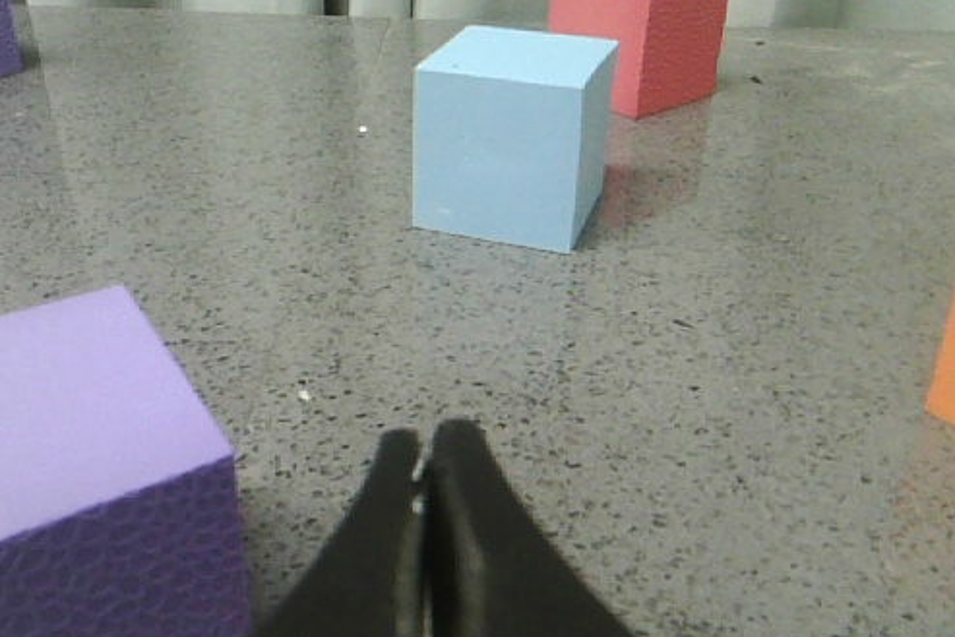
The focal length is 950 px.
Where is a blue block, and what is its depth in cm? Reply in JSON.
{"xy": [508, 103], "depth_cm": 31.8}
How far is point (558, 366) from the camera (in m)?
0.272
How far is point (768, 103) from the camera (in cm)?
47.2
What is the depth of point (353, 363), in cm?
27.2
